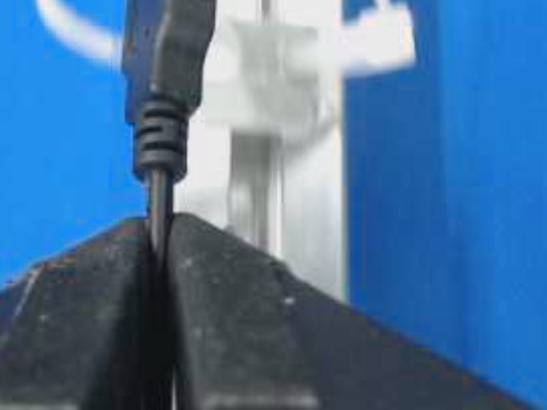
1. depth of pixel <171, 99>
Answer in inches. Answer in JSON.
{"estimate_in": 5.5}
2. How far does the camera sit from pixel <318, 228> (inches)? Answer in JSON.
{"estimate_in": 8.4}
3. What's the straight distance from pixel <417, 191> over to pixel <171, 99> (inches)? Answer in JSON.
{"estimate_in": 4.3}
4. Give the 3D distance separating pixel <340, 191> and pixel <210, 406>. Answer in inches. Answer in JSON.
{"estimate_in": 4.8}
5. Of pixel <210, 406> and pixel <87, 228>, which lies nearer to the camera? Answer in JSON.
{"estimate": "pixel <210, 406>"}
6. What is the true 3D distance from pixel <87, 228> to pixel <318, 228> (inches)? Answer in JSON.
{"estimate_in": 1.9}
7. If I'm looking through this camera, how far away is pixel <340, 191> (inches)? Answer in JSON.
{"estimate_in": 8.4}
